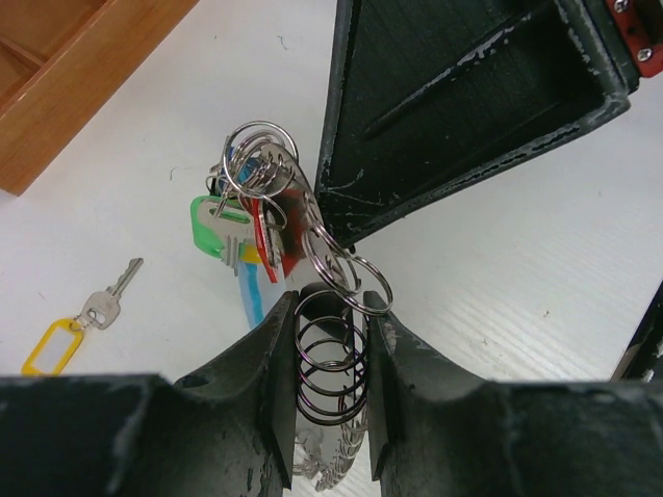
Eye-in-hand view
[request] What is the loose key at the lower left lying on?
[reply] It's lying on the white tabletop.
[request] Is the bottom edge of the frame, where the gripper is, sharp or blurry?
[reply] Blurry
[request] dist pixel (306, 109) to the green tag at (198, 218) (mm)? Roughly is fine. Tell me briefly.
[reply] approx 171 millimetres
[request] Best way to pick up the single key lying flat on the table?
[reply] Pinch its plastic tag edges gently.
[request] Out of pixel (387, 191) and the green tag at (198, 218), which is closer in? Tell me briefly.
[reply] Pixel (387, 191) is in front.
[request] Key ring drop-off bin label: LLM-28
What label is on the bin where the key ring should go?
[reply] The bin label is LLM-28.
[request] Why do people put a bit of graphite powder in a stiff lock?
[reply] It lubricates the pins without getting sticky like oil can.
